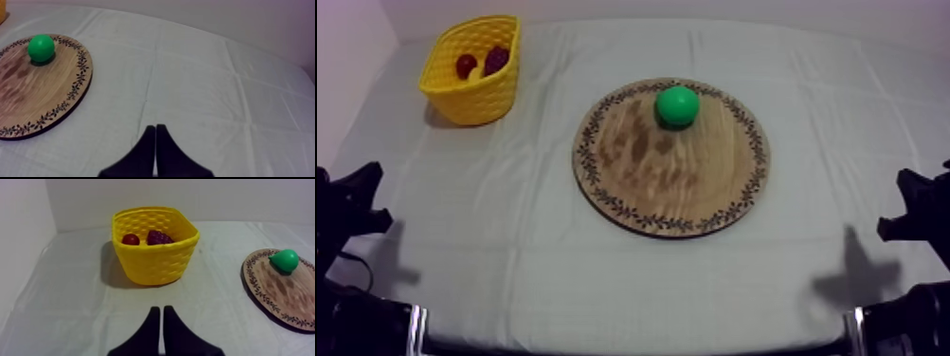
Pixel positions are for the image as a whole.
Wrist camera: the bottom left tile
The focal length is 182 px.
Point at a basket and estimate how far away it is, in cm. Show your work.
Pixel: (154, 259)
Endpoints: (113, 246), (195, 246)
Span in pixels = 195 - 113 = 82 px
Actual span ≈ 16.5 cm
Distance from the camera = focal length * actual span / span in pixels = 182 * 16.5 / 82 = 36.6 cm
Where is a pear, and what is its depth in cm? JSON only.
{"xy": [284, 260], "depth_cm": 39.9}
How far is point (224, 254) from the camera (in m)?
0.49
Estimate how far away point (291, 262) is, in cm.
38.8
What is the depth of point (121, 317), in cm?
33.6
